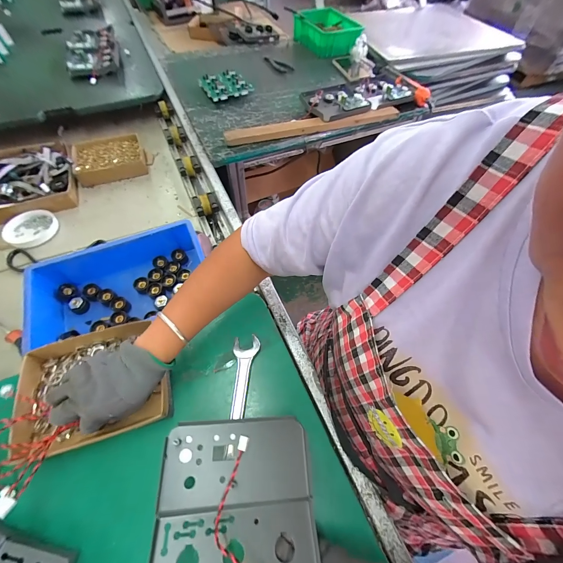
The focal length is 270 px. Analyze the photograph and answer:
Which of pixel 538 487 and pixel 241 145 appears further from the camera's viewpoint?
pixel 241 145

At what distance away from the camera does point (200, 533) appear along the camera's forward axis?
260 mm

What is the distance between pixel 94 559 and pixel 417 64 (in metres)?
1.56

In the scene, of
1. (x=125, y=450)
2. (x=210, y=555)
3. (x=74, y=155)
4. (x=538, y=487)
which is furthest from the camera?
(x=74, y=155)

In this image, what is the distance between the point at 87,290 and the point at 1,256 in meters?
0.24

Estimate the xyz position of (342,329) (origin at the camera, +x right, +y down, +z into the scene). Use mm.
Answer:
(64, 51, 278)

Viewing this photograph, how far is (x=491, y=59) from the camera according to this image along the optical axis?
111.5 centimetres

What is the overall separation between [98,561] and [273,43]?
1.44 meters

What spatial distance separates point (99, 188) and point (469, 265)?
842mm

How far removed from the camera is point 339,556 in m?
0.25

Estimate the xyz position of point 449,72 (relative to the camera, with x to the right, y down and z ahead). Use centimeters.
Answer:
(65.6, -81.7, 104.5)

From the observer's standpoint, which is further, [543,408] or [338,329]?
[338,329]

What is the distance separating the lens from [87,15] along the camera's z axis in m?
1.05

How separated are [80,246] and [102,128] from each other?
49.9cm

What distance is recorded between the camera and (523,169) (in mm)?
161

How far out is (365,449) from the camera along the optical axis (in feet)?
1.03

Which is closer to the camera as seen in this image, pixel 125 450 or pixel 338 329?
pixel 338 329

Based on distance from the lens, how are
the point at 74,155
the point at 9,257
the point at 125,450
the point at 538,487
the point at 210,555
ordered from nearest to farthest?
the point at 538,487 → the point at 210,555 → the point at 125,450 → the point at 9,257 → the point at 74,155

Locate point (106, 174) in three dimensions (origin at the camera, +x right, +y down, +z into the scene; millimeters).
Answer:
(-462, -280, 702)

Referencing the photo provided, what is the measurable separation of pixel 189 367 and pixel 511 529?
364mm

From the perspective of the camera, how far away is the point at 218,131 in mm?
706

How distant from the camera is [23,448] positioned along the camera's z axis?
0.30 m

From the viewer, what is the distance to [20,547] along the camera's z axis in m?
0.27
